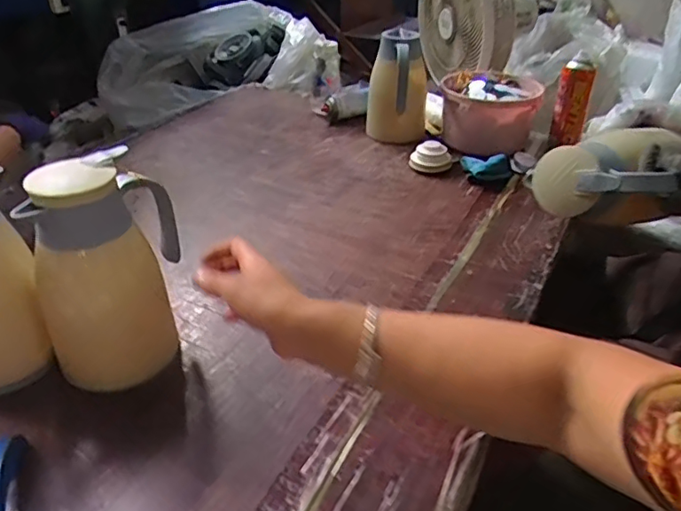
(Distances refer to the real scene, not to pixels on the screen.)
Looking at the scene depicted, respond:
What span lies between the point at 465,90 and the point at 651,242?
0.508m

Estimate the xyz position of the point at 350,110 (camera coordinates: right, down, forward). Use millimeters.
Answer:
(25, -354, 1357)

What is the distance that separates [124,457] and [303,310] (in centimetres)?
28.9

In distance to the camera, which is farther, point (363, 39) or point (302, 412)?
point (363, 39)

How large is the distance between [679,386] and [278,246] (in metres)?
0.672

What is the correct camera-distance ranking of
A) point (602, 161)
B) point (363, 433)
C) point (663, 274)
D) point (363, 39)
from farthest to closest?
point (363, 39)
point (663, 274)
point (602, 161)
point (363, 433)

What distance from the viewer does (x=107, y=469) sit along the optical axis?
0.566 m

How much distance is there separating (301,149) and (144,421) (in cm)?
79.0

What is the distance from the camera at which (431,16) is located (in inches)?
60.49

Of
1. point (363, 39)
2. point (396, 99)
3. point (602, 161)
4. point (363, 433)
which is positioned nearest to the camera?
point (363, 433)

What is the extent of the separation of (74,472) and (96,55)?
6.525 ft

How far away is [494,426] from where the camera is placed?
41.0cm

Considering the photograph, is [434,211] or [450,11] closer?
[434,211]

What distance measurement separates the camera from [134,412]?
643 millimetres

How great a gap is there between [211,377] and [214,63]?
154.2 centimetres

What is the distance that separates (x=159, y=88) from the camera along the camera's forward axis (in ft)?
5.749

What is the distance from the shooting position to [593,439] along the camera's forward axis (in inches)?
14.06

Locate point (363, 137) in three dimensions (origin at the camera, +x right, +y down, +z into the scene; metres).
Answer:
(0.054, -0.278, 1.313)

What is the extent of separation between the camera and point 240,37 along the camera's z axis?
1.894 meters

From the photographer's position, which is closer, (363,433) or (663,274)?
(363,433)

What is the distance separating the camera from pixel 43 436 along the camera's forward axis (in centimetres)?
60.2

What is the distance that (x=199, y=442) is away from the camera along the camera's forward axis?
59.4 cm

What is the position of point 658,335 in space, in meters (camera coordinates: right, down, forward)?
(0.532, 0.134, 0.928)
